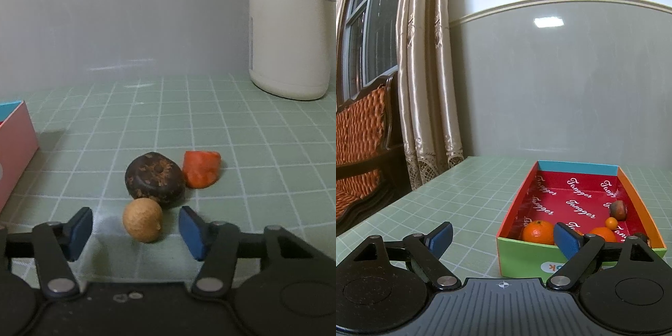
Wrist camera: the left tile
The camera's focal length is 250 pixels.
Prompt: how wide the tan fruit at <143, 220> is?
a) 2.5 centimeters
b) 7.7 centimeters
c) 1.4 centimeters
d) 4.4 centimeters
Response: a

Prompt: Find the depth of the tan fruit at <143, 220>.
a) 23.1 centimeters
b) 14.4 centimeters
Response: b

